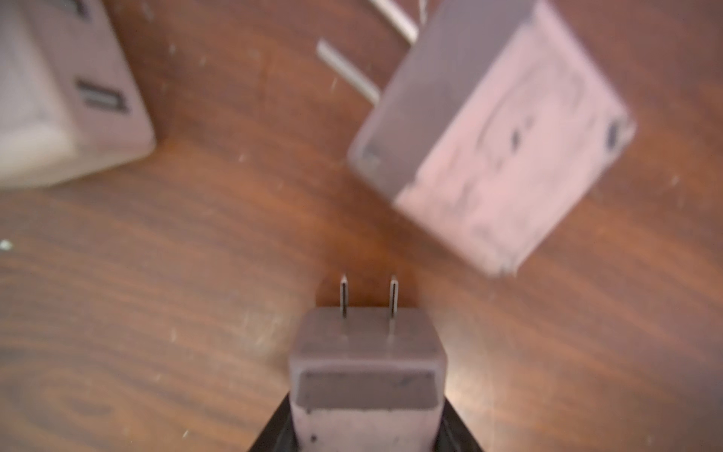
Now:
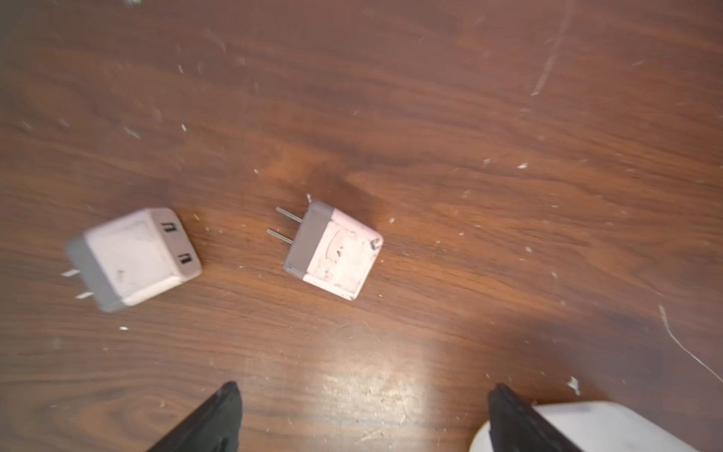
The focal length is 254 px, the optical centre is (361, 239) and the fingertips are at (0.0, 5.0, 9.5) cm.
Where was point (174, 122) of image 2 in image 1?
out of view
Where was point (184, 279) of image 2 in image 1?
[95, 150]
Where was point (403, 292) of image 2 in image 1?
[561, 273]
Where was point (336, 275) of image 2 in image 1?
[487, 205]
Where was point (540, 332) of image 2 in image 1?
out of view
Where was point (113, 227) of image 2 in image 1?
out of view
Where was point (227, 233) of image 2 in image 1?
[217, 69]
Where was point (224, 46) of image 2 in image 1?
out of view
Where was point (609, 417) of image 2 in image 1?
out of view
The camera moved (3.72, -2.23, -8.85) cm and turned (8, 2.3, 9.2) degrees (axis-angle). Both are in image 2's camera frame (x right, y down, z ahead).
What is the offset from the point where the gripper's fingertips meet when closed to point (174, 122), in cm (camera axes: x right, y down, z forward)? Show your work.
Same point in image 1: out of view, so can't triangulate
Depth by eye ≈ 14.9 cm
Right of the camera ≈ -11.0 cm
Down from the camera ≈ -6.5 cm
From the fingertips = (right, down, depth) − fingertips = (-11.0, -6.5, 14.9) − (0.0, 5.0, 9.5) = (-11.0, -11.5, 5.4) cm
Between the fingers? no
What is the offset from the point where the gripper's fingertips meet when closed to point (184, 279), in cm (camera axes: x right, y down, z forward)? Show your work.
Same point in image 1: (95, 150)
Lens distortion: small
Without the rotation = (95, 150) rotated by (-8, -2.3, -9.2) degrees = (72, 229)
Parallax in x = 72 − 184 = -112 px
Pixels from centre = 72 − 361 = -289 px
Depth = (focal length × move right − pixels from centre × move ahead) / parallax = (254 × 3.72 − (-289) × (-8.85)) / (-112) = (944.88 − 2557.65) / (-112) = -1612.77 / (-112) = 14.4 cm
Right of the camera ≈ -10.0 cm
Down from the camera ≈ 2.1 cm
From the fingertips = (right, down, depth) − fingertips = (-10.0, 2.1, 14.4) − (0.0, 5.0, 9.5) = (-10.0, -2.9, 4.9) cm
Between the fingers? no
